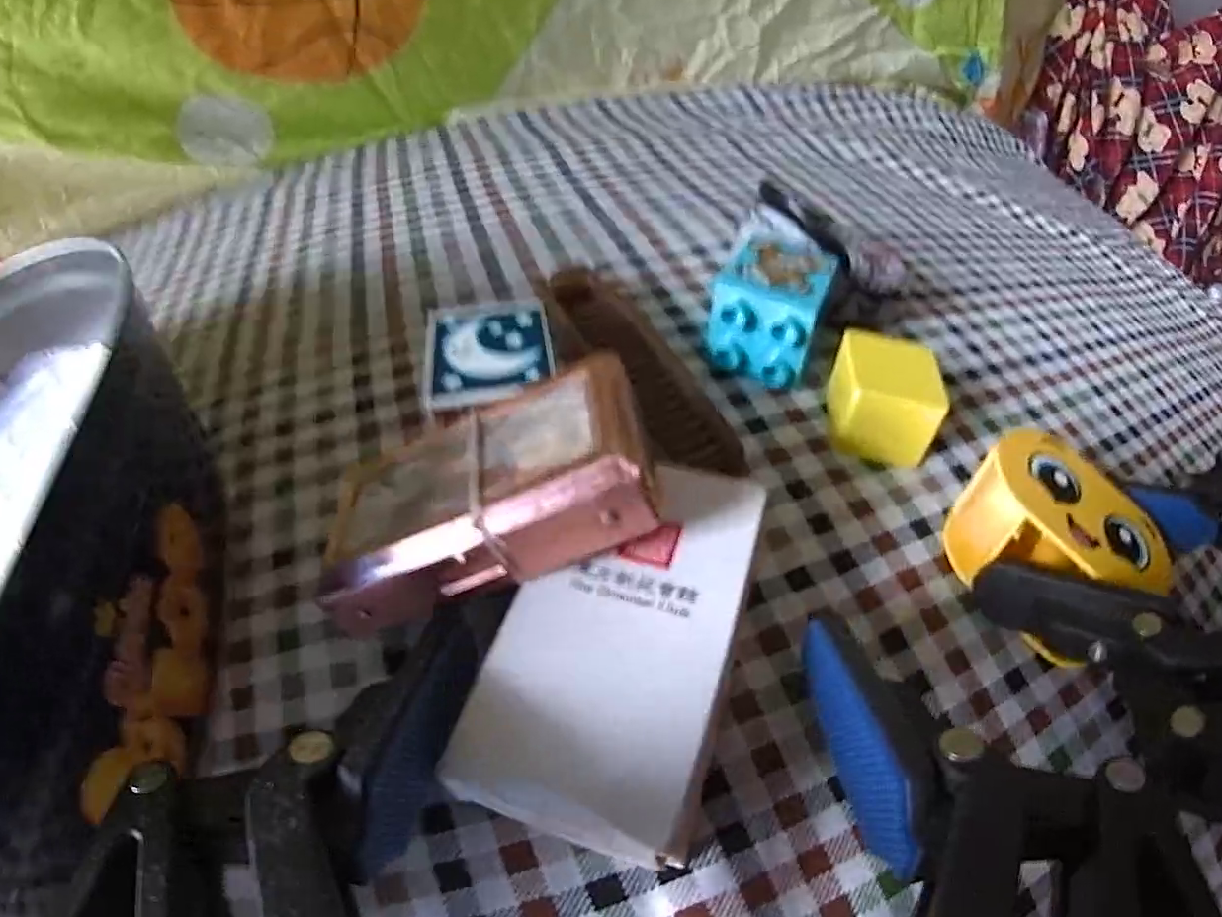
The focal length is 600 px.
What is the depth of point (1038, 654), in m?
0.13
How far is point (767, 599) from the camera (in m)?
0.14
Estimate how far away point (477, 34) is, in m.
0.30
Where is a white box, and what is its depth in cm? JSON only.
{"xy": [585, 730], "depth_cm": 9.1}
